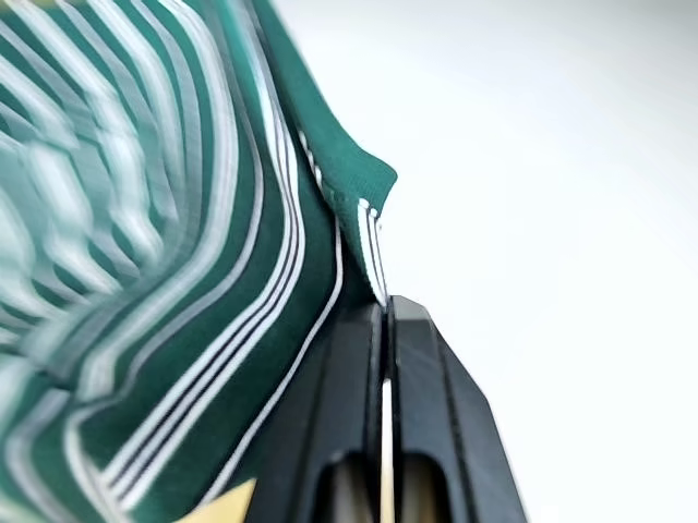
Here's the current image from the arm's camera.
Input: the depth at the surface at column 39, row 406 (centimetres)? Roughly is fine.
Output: 15 centimetres
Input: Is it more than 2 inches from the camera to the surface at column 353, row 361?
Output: yes
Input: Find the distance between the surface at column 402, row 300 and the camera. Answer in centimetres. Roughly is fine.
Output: 9 centimetres
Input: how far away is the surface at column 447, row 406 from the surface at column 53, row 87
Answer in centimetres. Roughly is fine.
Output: 27 centimetres
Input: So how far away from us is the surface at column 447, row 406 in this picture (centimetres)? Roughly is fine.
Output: 6 centimetres
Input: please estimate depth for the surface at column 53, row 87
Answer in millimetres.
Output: 193 millimetres
